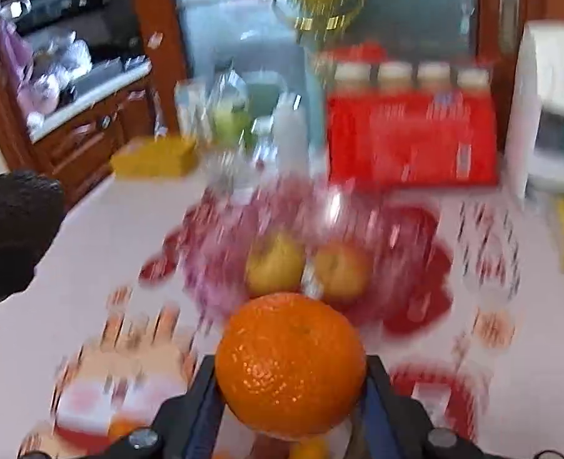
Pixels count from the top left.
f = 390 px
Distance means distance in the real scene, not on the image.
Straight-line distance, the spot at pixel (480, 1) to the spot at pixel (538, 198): 14.1 in.
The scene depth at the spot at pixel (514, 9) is 19.6 in.
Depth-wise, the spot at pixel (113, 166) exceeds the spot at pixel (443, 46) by 6.1 in.
